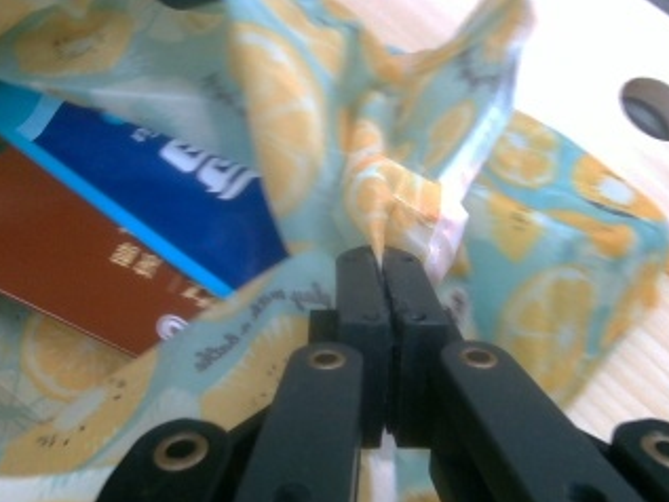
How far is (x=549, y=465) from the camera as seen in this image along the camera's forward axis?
0.163 feet

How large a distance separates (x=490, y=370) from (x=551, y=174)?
168 mm

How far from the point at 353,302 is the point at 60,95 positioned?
0.168m

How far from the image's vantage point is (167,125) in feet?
0.594

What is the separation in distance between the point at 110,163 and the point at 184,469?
0.152 meters

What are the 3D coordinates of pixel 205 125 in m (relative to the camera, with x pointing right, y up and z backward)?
(-0.051, 0.050, -0.180)

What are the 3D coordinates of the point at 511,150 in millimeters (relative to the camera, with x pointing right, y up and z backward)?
(82, 46, -213)

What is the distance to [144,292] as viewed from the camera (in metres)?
0.159

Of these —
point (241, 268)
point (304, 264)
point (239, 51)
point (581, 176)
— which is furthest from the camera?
point (581, 176)

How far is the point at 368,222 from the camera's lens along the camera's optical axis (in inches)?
4.21

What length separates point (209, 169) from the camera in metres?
0.178

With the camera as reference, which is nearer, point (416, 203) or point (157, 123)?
point (416, 203)

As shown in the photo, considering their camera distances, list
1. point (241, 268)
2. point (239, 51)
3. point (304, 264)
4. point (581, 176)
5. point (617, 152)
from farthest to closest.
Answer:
point (617, 152) → point (581, 176) → point (241, 268) → point (239, 51) → point (304, 264)

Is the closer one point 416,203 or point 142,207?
point 416,203

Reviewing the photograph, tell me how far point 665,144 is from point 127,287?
304 mm

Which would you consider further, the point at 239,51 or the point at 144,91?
the point at 144,91

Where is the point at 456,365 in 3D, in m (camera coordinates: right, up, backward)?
(0.018, -0.017, -0.067)

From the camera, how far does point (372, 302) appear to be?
8.2cm

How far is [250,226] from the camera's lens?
0.556 feet

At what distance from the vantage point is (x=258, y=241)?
167mm

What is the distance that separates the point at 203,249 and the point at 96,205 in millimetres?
45

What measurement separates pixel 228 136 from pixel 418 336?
0.432 ft

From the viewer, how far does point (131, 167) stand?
6.89 inches
